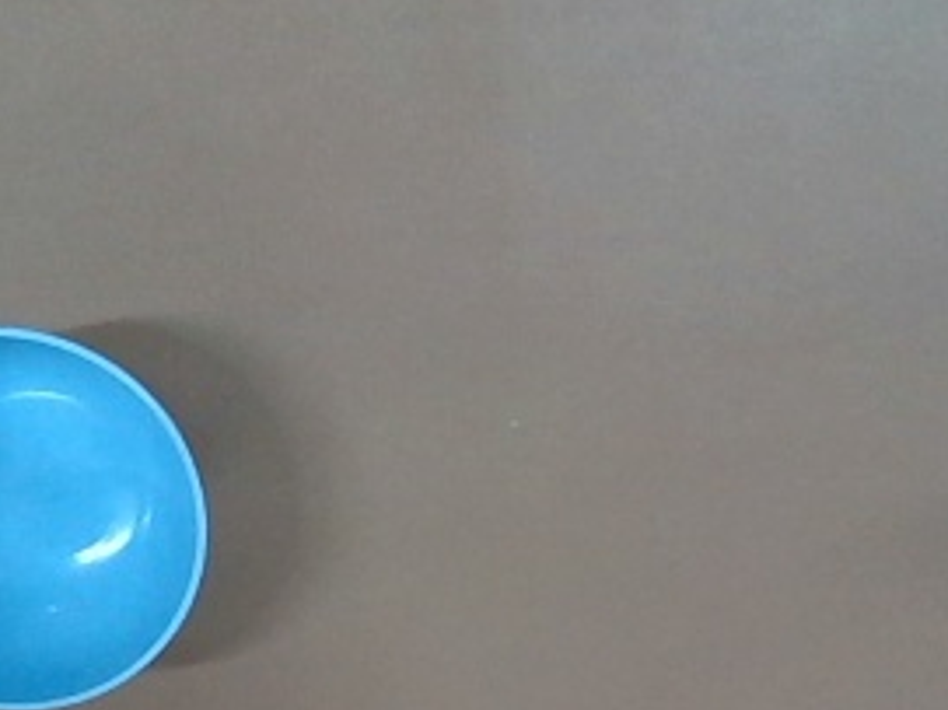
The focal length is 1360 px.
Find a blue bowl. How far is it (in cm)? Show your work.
Position in the image: (5, 494)
Endpoints: (5, 330), (5, 708)
Apparent size = 708 - 330 = 378 px
Physical size ~ 13.3 cm
Depth = focal length * physical size / apparent size = 1360 * 13.3 / 378 = 47.9 cm
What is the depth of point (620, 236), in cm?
50.0
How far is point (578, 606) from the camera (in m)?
0.53
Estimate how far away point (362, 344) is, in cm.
50.5
